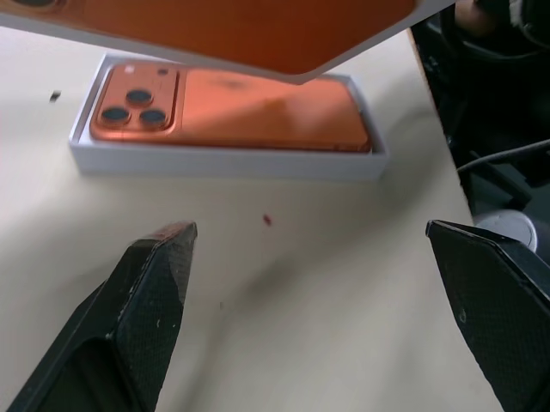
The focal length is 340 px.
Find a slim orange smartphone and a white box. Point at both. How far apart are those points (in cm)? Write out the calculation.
Slim orange smartphone: pixel (157, 103), depth ≈ 18.8 cm
White box: pixel (96, 156), depth ≈ 17.7 cm
Difference across the image ≈ 4.2 cm
Depth difference = 18.8 − 17.7 = 1.1 cm
Straight-line distance = √(difference across the image² + depth difference²) = √(4.2² + 1.1²) = 4.3 cm
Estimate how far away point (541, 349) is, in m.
0.06
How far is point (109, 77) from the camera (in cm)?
19.6
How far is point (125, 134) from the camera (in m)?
0.17
